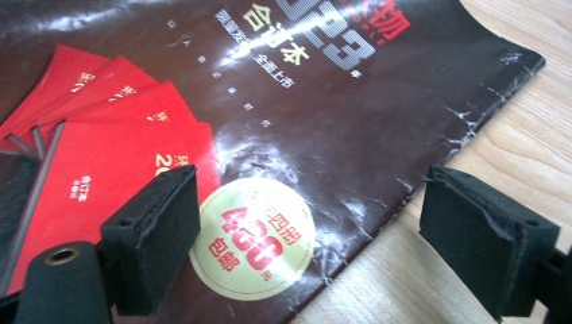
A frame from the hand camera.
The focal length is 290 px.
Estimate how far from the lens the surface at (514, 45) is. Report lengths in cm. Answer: Roughly 14.9 cm.
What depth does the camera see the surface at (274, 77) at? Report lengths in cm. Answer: Its depth is about 14.2 cm.
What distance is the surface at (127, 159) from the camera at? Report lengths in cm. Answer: The surface at (127, 159) sits about 11.4 cm away.
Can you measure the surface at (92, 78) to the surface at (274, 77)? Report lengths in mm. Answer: I'd say 90 mm.
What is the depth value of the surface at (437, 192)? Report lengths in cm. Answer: It's roughly 8.0 cm from the lens.
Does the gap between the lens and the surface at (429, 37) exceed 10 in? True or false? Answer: False.
